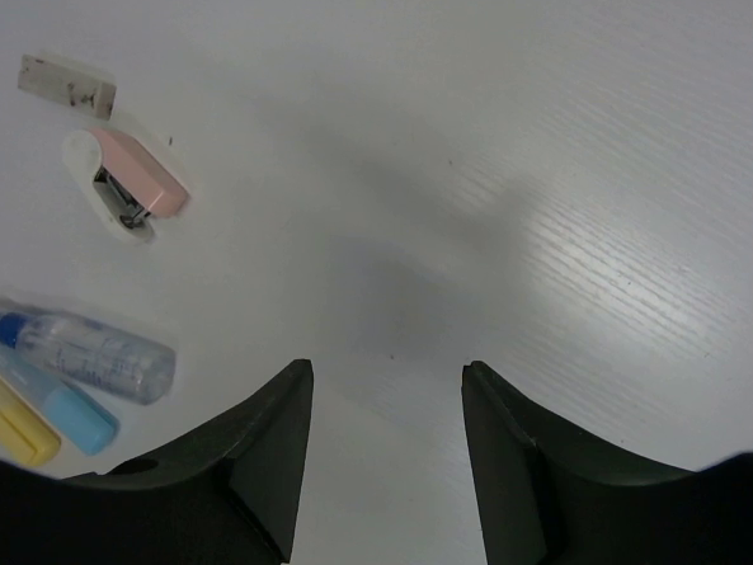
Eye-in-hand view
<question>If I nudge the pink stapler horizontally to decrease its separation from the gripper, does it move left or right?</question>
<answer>right</answer>
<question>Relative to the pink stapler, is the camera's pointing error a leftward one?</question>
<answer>no</answer>
